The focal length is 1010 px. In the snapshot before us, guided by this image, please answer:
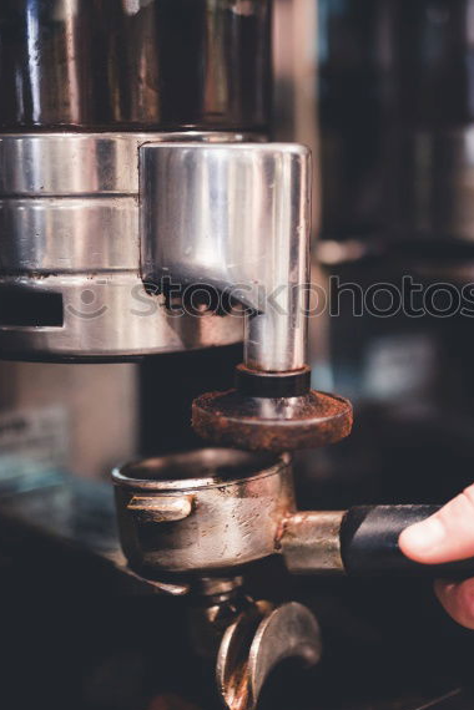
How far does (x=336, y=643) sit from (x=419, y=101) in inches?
22.3

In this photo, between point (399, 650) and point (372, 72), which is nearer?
point (399, 650)

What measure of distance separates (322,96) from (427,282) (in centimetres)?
27

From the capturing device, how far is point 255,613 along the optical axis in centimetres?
61

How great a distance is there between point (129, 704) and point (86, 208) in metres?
0.31

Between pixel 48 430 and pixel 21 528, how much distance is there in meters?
0.14

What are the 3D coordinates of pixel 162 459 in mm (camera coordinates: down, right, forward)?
(71, -51, 704)

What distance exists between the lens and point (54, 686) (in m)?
0.67

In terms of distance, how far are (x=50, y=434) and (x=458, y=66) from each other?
53 cm

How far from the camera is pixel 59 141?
564 millimetres

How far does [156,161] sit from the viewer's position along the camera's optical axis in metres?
0.55

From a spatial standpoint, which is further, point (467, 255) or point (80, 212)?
point (467, 255)

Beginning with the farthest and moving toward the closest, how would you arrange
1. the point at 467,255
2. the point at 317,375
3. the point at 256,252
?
1. the point at 317,375
2. the point at 467,255
3. the point at 256,252

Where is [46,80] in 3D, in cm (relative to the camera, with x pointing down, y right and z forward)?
(-15, -11, 56)

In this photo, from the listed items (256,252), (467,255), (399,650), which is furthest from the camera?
(467,255)

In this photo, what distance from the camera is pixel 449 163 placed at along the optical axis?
977 millimetres

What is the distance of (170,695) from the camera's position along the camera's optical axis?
2.13 feet

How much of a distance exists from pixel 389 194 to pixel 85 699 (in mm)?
600

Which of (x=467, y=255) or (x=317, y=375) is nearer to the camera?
(x=467, y=255)

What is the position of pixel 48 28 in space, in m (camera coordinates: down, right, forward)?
(-0.18, -0.10, 0.56)

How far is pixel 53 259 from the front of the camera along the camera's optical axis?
22.6 inches

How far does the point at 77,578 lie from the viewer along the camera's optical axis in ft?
2.19

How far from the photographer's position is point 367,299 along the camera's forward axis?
1169 mm
